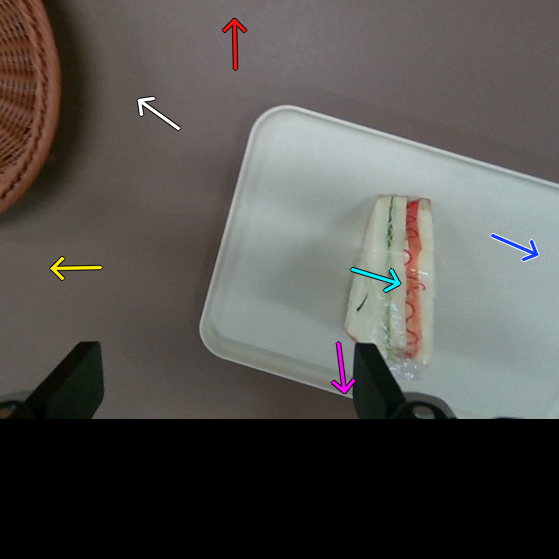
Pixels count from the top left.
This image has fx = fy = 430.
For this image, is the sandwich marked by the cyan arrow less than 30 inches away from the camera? Yes.
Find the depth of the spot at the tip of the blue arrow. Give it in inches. 15.7
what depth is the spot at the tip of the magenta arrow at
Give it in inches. 17.7
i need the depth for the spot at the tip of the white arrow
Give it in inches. 15.4
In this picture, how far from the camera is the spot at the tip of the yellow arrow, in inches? 17.4
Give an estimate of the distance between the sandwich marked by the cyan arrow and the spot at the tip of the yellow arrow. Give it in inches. 13.8
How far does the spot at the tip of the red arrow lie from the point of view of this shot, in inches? 14.5
